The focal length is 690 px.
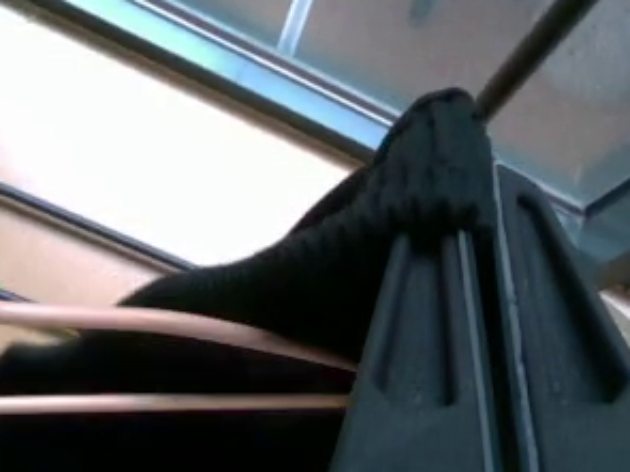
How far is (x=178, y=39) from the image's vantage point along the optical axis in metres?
1.38

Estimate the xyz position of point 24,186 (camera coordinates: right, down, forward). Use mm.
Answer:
(-485, -84, 1259)

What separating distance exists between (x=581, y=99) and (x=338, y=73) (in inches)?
18.99

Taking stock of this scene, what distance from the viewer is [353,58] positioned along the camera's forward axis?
130.3 cm

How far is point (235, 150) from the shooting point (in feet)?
4.51

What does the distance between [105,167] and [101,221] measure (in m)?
0.10

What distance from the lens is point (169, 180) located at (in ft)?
4.34

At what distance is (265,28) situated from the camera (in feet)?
4.38

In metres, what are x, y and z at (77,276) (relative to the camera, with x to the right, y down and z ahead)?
(-0.387, 0.067, 1.227)

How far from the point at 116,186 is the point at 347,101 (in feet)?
1.54

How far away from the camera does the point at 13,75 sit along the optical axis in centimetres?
132.6

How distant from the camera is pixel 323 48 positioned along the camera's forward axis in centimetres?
130.8

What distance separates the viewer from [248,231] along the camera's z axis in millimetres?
1324

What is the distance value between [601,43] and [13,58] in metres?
1.03

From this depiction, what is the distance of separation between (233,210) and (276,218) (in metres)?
0.08

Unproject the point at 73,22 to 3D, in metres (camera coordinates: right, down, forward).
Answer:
(-0.451, -0.407, 1.387)

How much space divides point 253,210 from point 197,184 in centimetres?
11.1

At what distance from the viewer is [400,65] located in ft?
4.12
